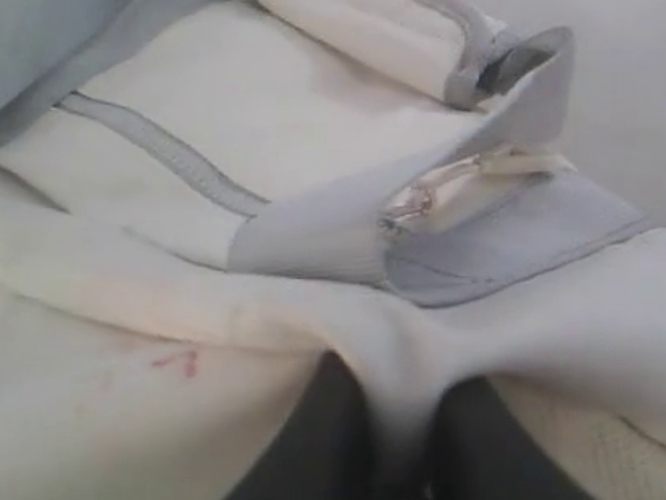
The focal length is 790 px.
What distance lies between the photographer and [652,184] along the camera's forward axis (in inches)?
11.57

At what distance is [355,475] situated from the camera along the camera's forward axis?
0.311ft

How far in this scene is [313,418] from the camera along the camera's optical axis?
9.6 centimetres

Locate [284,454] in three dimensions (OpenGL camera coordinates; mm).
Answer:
(-5, -22, -89)

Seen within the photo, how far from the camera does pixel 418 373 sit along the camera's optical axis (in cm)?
10.9

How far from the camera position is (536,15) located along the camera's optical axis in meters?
0.322

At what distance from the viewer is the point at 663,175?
11.52 inches

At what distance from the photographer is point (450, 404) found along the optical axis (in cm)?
9.8

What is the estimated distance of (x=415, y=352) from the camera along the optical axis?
111mm

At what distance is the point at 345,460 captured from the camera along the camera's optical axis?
0.294 feet
